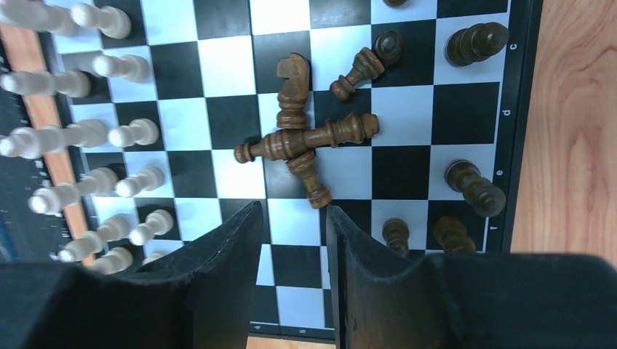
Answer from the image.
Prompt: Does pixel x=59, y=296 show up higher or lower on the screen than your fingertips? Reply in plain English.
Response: Pixel x=59, y=296 is lower in the picture.

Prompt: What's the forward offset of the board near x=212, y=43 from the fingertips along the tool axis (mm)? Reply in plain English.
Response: Only counting the approach direction, the board near x=212, y=43 is forward of the fingertip plane by 86 millimeters.

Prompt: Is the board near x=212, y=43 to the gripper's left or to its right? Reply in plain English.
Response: Relative to the gripper, the board near x=212, y=43 is on the left.

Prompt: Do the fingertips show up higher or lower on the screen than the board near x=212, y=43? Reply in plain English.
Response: The fingertips are lower in the shot.

